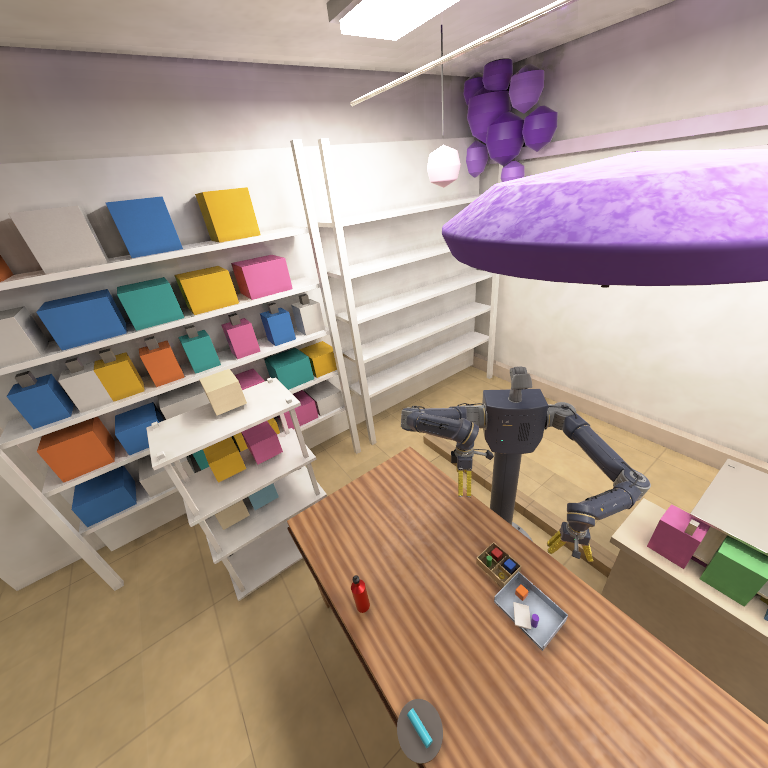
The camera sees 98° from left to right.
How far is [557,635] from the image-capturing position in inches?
50.29

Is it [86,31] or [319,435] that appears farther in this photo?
[319,435]

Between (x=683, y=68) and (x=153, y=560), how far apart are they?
5264mm

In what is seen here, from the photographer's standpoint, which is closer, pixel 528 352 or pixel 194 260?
pixel 194 260

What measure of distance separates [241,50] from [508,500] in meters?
3.250

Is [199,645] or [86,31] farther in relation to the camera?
[199,645]

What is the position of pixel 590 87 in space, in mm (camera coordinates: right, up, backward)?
(1642, 2357, -2644)

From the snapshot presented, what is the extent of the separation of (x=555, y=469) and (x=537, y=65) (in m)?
3.546

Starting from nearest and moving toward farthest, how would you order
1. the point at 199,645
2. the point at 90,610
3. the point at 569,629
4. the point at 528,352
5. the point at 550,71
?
1. the point at 569,629
2. the point at 199,645
3. the point at 90,610
4. the point at 550,71
5. the point at 528,352

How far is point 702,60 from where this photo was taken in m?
2.145

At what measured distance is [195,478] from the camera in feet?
7.207

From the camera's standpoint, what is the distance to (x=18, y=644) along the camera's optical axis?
7.417 feet

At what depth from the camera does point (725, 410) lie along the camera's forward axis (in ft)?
8.964

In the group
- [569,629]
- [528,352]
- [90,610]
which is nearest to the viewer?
[569,629]

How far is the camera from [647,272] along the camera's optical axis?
30.05 inches

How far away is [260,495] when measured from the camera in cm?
232.9

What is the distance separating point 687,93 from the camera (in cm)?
224.9

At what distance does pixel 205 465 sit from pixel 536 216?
2769mm

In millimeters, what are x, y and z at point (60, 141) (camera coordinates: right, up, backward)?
(-1853, 1389, -1905)

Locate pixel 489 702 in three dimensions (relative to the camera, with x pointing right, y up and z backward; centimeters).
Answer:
(36.1, -108.9, -113.7)

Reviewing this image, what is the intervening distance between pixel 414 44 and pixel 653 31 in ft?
5.332

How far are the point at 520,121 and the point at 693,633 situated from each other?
383.9 cm

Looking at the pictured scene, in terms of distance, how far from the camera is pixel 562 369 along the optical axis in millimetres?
3778
